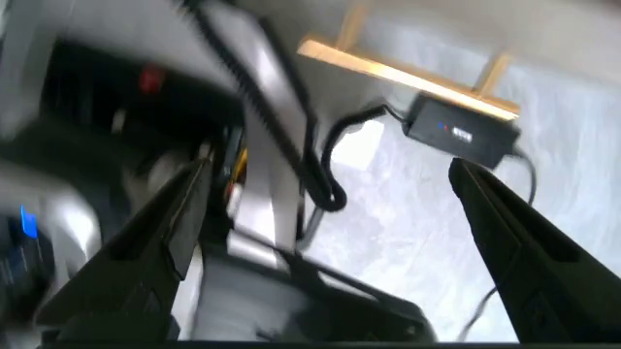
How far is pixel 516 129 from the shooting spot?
66.0cm

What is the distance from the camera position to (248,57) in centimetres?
41.9

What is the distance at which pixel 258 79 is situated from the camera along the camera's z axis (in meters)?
0.432

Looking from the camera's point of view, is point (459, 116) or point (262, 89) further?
point (459, 116)

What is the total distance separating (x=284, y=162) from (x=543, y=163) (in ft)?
1.941

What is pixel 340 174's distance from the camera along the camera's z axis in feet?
2.582

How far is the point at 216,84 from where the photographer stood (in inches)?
18.23

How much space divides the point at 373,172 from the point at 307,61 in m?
0.301

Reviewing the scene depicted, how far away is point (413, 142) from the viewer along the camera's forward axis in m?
0.714

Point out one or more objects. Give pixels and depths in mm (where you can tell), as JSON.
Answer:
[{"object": "wooden strip", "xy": [408, 72]}, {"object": "black box", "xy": [456, 131], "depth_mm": 675}]

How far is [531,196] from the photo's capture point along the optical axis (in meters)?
0.758

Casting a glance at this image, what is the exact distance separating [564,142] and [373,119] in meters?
0.404

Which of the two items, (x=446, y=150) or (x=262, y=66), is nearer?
(x=262, y=66)

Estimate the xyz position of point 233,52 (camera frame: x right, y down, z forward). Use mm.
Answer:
(-100, -161, 415)

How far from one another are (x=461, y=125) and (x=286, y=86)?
1.360 ft

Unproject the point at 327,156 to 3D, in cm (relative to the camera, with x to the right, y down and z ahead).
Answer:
(4.2, -4.4, 76.1)

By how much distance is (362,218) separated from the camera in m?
0.857

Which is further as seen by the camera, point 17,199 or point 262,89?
point 262,89
